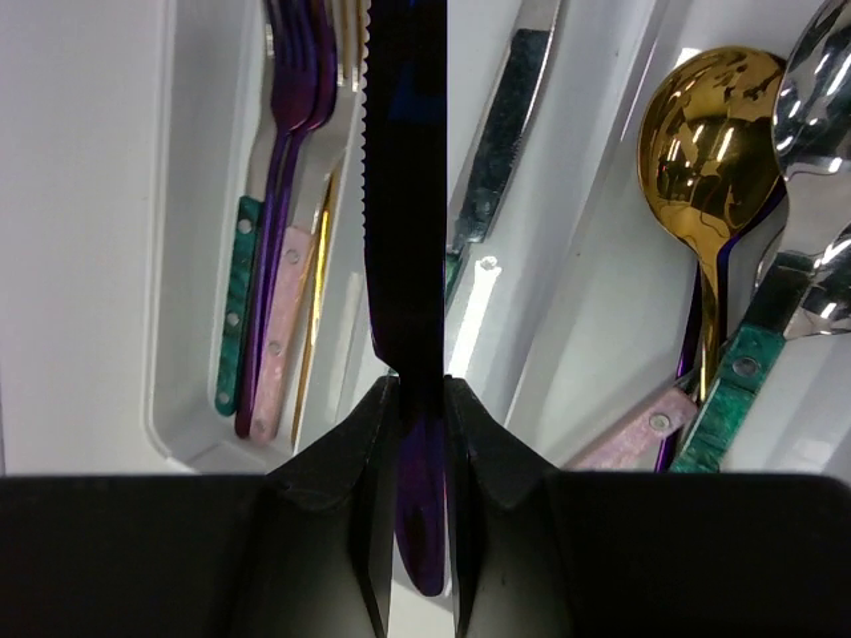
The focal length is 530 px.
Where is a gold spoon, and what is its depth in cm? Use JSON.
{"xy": [708, 166], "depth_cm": 13.5}
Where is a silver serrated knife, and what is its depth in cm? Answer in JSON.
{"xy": [492, 160], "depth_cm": 18.6}
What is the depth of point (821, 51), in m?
0.116
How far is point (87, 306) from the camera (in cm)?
31.0
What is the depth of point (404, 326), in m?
0.134
